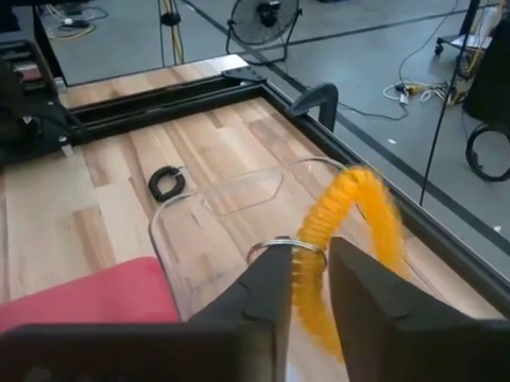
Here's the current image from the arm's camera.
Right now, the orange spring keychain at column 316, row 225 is 0.9 cm from the gripper tips.
